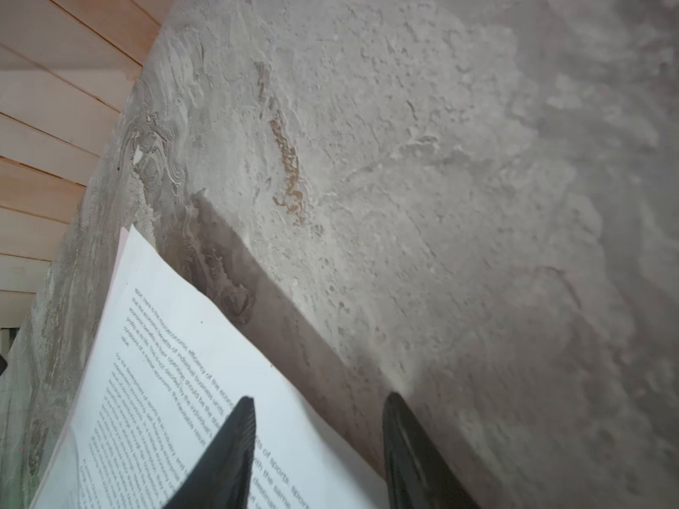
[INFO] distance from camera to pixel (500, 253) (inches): 3.9
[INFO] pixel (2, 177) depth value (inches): 12.9
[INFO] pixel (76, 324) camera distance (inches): 10.4
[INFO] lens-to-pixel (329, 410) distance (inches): 4.6
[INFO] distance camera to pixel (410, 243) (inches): 4.5
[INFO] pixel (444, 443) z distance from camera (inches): 3.8
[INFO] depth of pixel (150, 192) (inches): 9.2
